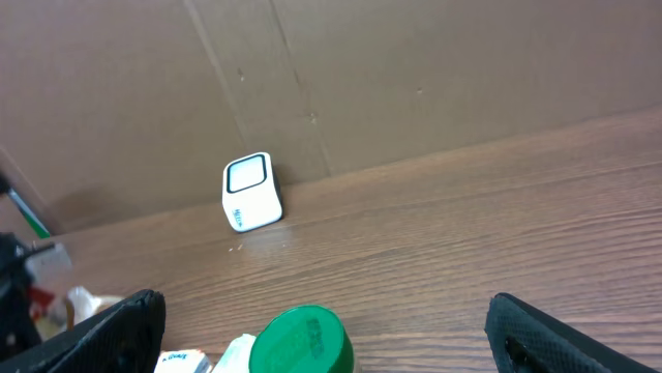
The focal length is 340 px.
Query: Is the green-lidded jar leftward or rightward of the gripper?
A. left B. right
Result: A
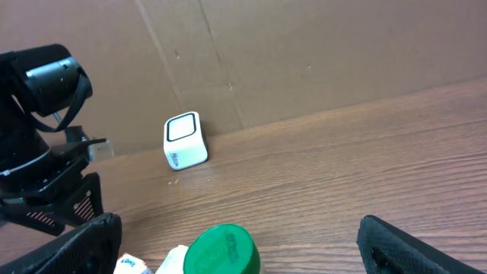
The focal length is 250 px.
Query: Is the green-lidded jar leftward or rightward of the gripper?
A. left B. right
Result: A
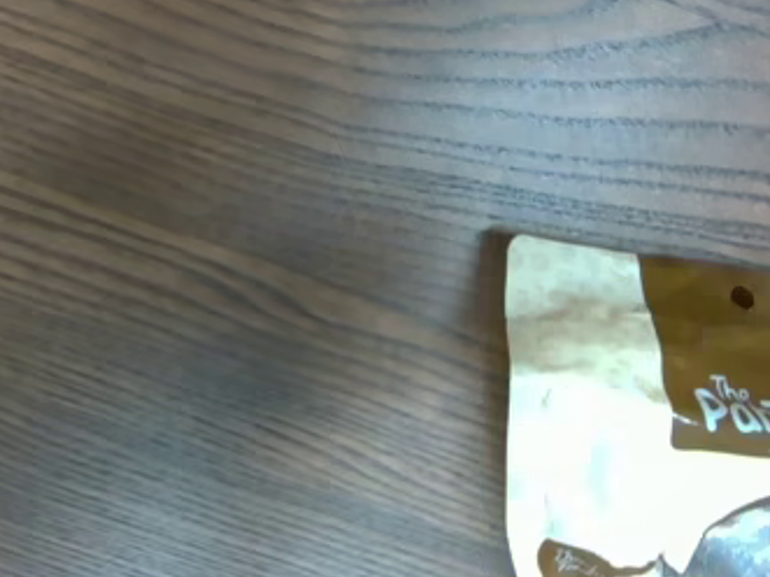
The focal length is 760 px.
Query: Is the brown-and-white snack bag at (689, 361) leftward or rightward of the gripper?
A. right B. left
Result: A
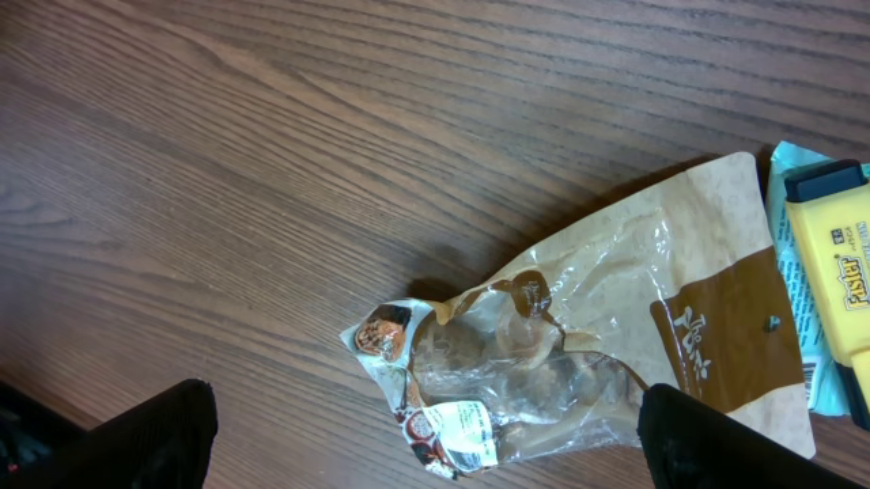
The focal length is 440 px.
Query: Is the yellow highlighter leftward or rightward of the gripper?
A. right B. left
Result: A
